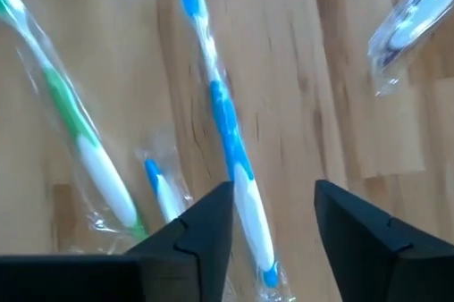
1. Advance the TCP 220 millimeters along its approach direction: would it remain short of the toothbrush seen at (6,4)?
No.
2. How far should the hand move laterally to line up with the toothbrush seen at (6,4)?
6.4 inches left, roughly.
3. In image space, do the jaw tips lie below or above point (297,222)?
The jaw tips appear above point (297,222) in the shot.
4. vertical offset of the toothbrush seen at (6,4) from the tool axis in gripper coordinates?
Go 2.9 inches up.
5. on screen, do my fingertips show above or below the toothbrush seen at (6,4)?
In the camera image, the fingertips are below the toothbrush seen at (6,4).
